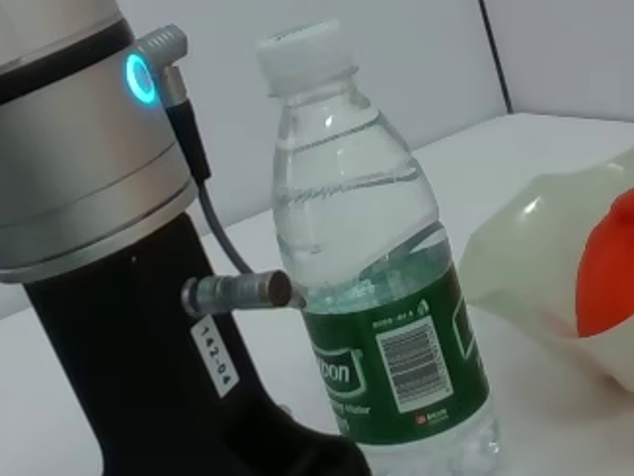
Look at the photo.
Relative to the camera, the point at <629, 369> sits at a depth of 0.43 m.
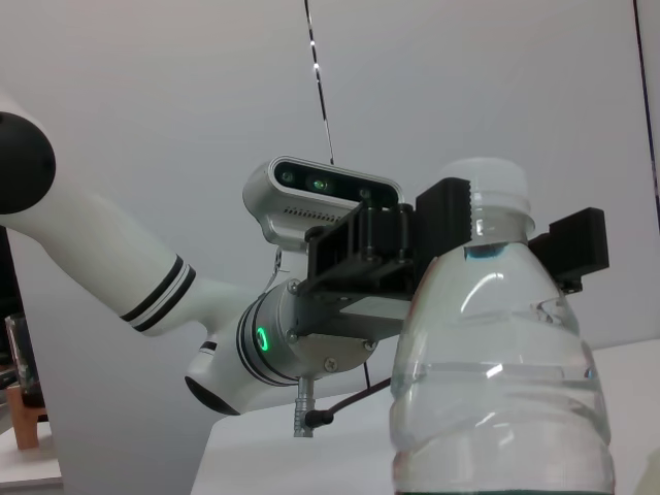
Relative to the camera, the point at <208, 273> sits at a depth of 0.79 m.
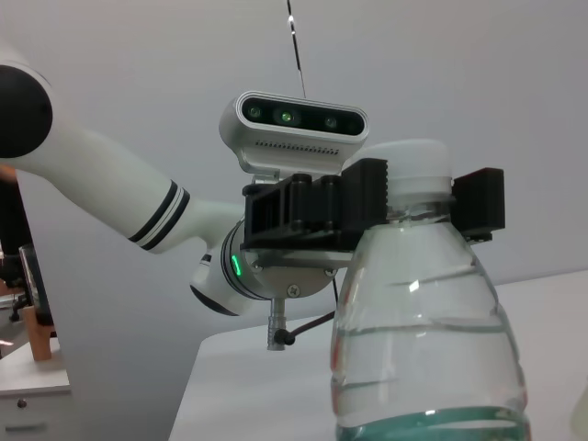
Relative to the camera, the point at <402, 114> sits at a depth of 0.78 m.
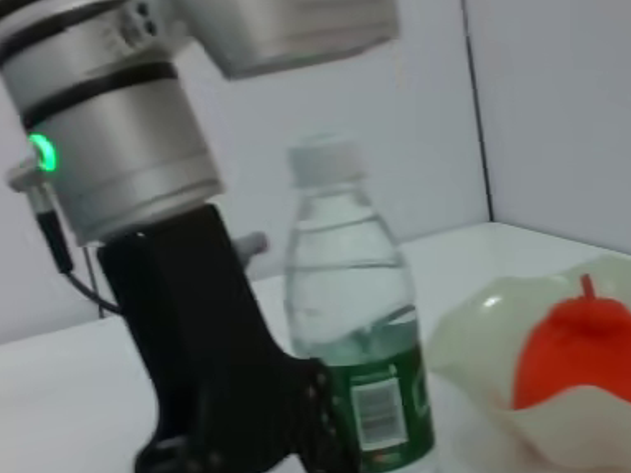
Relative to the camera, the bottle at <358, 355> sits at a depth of 0.43 m.
